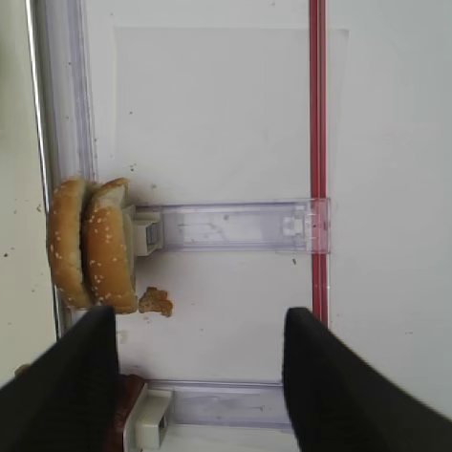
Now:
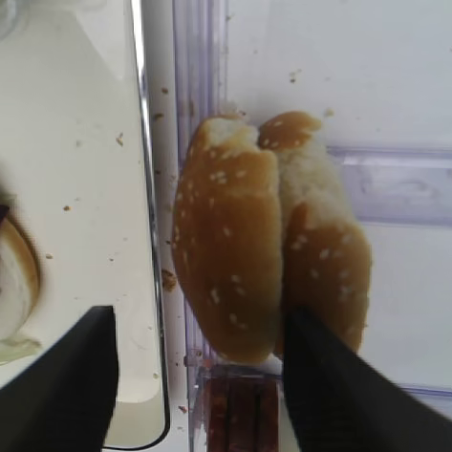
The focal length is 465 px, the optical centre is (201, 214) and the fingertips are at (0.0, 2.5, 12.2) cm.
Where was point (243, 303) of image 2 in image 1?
[59, 244]
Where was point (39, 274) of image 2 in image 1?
out of view
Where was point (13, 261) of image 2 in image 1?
out of view
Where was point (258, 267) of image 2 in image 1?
[66, 225]
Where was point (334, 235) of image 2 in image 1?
[104, 212]
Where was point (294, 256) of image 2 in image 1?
[89, 225]
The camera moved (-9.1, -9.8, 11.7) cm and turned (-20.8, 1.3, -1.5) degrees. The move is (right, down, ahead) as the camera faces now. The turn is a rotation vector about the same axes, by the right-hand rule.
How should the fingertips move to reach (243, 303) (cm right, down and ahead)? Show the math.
Match in image 1: (59, 244)
Lens distortion: small
Corrected for the turn = (59, 244) rotated by (20.8, -1.3, 1.5) degrees = (42, 66)
Parallax in y = 66 - 303 = -237 px
Pixels from centre = 66 - 214 = -148 px
Depth = (focal length * move down - pixels from centre * move ahead) / parallax = (465 * (-9.8) - (-148) * 11.7) / (-237) = (-4557 - (-1731.6)) / (-237) = -2825.4 / (-237) = 11.9 cm
Right of the camera = (x - centre x) * depth / focal length = (243 - 201) * 11.9 / 465 = 1.1 cm
Down from the camera = (y - centre y) * depth / focal length = (303 - 214) * 11.9 / 465 = 2.3 cm
From the fingertips = (right, down, depth) - fingertips = (1.1, 2.3, 11.9) - (0.0, 2.5, 12.2) = (1.1, -0.2, -0.3) cm
Between the fingers? yes
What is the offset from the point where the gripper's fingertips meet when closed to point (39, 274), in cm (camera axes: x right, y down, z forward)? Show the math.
Match in image 1: out of view, so can't triangulate
Depth ~ 24.4 cm
Right of the camera = (x - centre x) * depth / focal length = (39 - 201) * 24.4 / 465 = -8.5 cm
Down from the camera = (y - centre y) * depth / focal length = (274 - 214) * 24.4 / 465 = 3.1 cm
From the fingertips = (right, down, depth) - fingertips = (-8.5, 3.1, 24.4) - (0.0, 2.5, 12.2) = (-8.5, 0.6, 12.2) cm
Between the fingers? no
